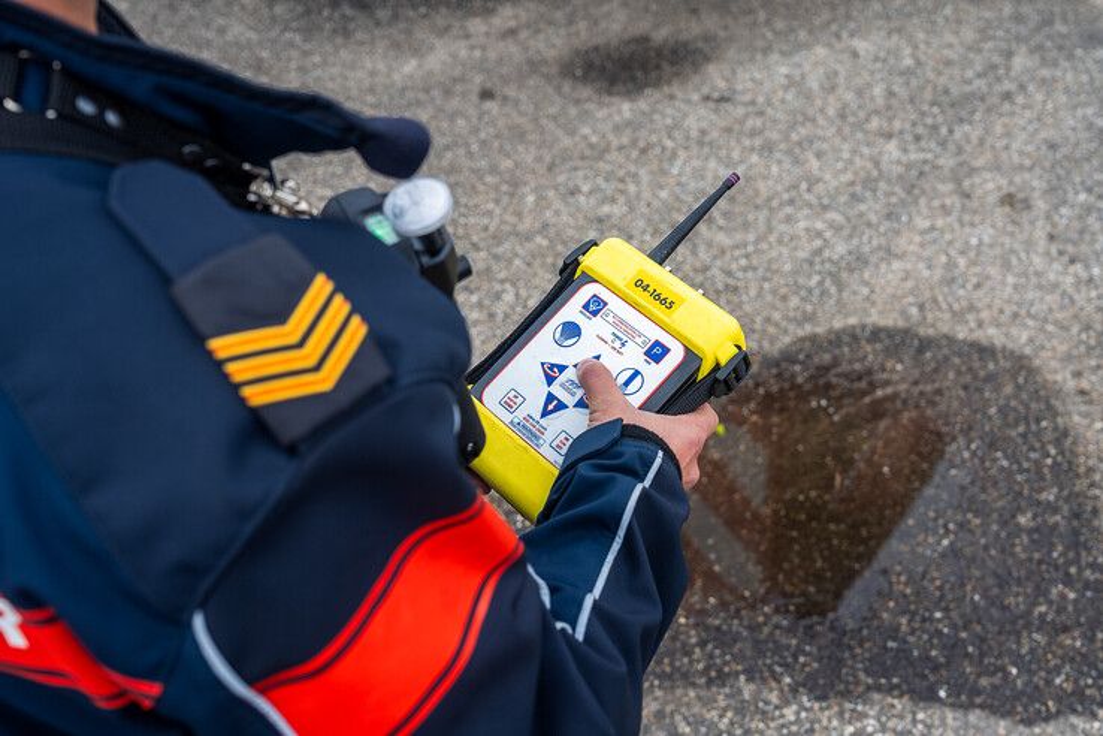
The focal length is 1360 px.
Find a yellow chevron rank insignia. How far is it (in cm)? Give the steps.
Location: (281, 335)
Edges: (209, 261), (348, 406)
Apparent span = √((348 - 209)² + (406 - 261)²) = 201 px
True span ≈ 10.4 cm
Depth = focal length × true span / apparent span = 1360 × 10.4 / 201 = 70.4 cm
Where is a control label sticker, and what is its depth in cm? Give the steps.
Location: (561, 379)
Edges: (501, 419), (650, 320)
Apparent span = √((650 - 501)² + (419 - 320)²) = 179 px
True span ≈ 14.7 cm
Depth = focal length × true span / apparent span = 1360 × 14.7 / 179 = 111.7 cm
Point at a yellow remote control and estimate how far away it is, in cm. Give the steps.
Location: (612, 332)
Edges: (471, 464), (737, 180)
Apparent span = √((737 - 471)² + (464 - 180)²) = 389 px
True span ≈ 32.0 cm
Depth = focal length × true span / apparent span = 1360 × 32.0 / 389 = 111.9 cm
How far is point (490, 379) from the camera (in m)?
1.117
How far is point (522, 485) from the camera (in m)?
1.078
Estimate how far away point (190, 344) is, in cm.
69.2
